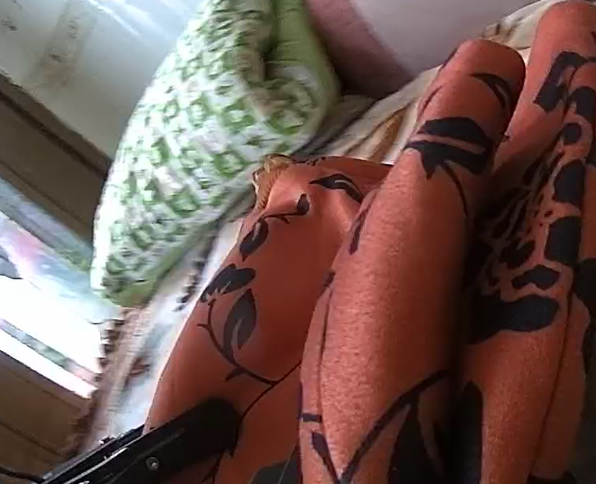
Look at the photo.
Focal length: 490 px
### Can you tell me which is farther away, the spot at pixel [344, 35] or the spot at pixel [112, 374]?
spot at pixel [112, 374]

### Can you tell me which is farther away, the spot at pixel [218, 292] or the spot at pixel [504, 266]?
spot at pixel [218, 292]

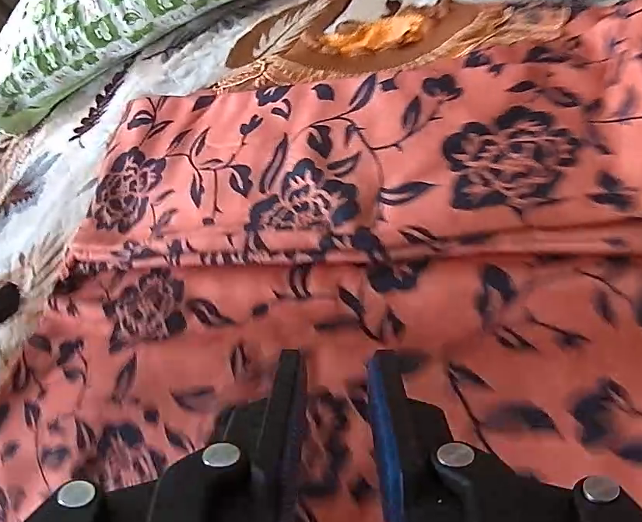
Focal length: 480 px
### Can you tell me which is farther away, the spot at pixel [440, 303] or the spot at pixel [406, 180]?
spot at pixel [406, 180]

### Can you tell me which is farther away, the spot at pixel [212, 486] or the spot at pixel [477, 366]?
spot at pixel [477, 366]

